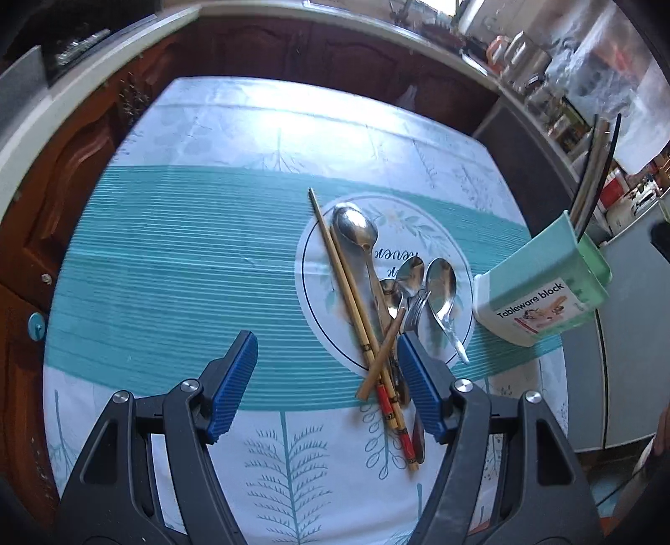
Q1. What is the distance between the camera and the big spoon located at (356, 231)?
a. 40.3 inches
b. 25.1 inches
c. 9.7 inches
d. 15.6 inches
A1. c. 9.7 inches

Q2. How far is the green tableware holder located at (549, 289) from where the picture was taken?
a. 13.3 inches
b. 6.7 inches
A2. b. 6.7 inches

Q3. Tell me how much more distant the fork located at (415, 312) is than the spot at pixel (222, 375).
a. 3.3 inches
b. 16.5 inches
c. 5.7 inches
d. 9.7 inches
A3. c. 5.7 inches

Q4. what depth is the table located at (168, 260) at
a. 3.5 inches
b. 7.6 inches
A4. b. 7.6 inches

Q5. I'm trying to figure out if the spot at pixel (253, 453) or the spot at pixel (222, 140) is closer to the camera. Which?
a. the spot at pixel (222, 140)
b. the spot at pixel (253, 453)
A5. b. the spot at pixel (253, 453)

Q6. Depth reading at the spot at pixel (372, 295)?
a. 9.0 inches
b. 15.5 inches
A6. a. 9.0 inches

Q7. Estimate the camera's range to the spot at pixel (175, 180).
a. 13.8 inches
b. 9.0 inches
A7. b. 9.0 inches

